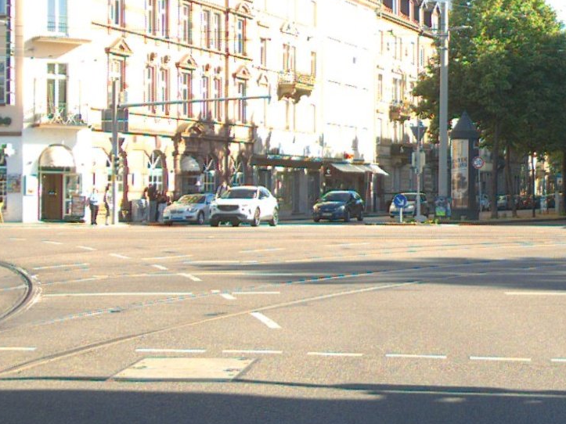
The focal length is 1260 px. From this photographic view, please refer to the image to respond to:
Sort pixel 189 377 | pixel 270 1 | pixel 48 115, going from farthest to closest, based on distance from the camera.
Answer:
pixel 270 1
pixel 48 115
pixel 189 377

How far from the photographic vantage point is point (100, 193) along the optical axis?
5741 centimetres

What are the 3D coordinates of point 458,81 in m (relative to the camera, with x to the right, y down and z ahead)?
(9.44, -6.71, 67.84)

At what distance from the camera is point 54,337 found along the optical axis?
11.9 metres

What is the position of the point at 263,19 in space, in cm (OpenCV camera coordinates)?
(-119, -1127, 7839)

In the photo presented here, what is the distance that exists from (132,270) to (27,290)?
3.88 m

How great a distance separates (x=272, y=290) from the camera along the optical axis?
17.0 metres

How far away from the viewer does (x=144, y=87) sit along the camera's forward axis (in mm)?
65389

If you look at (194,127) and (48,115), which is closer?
(48,115)

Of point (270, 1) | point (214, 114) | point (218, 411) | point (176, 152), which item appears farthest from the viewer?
point (270, 1)

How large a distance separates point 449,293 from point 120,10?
162ft

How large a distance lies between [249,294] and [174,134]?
52557mm

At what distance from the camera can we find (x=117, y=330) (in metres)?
12.5

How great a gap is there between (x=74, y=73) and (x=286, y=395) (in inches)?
2073

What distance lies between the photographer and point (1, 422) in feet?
25.9

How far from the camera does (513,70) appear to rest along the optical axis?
6805 centimetres

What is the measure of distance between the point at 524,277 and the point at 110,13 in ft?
151

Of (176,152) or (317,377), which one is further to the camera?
(176,152)

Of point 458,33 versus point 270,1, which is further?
point 270,1

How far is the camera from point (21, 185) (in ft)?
194

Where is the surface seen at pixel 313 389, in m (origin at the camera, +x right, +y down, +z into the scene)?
(0.22, 1.20, 9.04)

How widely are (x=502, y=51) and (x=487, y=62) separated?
2.00 metres

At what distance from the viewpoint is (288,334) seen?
12098mm
